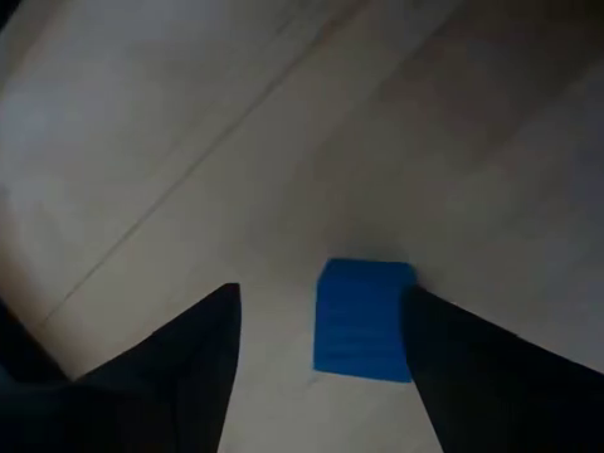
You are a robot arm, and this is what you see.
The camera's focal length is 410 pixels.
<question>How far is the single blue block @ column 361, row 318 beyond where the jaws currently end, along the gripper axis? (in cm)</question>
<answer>0.8cm.</answer>
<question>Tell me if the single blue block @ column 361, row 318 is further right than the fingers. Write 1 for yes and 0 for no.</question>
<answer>1</answer>
